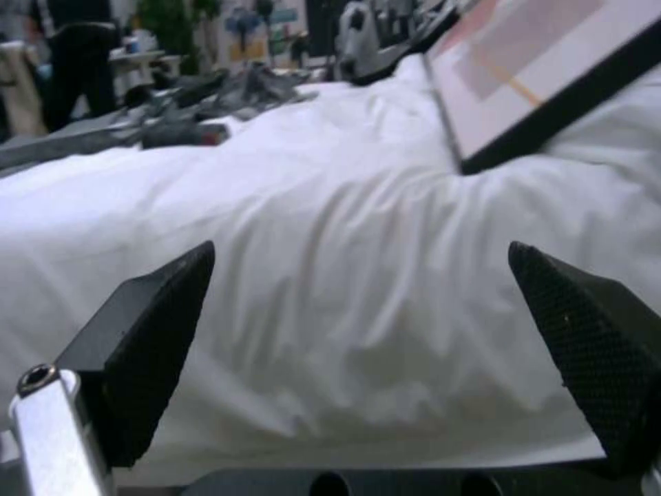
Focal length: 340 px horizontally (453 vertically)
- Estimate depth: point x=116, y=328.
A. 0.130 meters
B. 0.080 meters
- B
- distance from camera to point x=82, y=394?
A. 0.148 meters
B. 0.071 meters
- B
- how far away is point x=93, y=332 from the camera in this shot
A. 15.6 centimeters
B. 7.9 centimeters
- B
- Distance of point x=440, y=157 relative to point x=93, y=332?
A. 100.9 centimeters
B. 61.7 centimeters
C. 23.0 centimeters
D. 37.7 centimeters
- D
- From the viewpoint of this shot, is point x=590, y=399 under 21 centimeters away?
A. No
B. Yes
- B
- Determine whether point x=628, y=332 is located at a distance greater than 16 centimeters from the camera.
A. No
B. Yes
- A
